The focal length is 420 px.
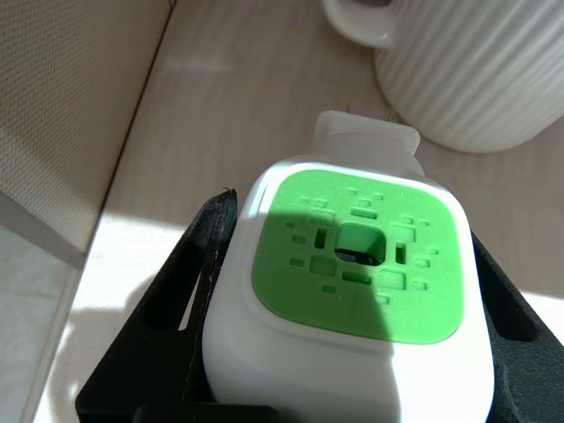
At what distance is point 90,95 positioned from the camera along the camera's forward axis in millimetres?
145

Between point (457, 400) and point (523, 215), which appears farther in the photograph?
point (523, 215)

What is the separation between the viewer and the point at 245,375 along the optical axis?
0.07 m

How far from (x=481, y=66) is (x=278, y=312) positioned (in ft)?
0.41

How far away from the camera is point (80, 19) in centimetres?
13.0

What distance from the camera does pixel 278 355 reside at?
0.236ft

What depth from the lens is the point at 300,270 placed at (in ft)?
0.27

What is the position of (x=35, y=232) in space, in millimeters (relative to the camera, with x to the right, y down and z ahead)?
(-83, 7, 141)

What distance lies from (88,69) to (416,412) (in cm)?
13.9

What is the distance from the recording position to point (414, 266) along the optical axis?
83mm

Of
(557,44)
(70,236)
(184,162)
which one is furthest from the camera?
(184,162)

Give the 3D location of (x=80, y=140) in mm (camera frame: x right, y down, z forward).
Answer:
(-69, -24, 145)

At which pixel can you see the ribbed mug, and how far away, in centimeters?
(495, 68), 14.7 centimeters

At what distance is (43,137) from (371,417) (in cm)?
11.4

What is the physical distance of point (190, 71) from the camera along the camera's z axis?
200 mm

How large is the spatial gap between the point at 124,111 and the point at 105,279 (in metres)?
0.07

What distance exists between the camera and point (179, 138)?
189mm

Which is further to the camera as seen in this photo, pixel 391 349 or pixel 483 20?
pixel 483 20
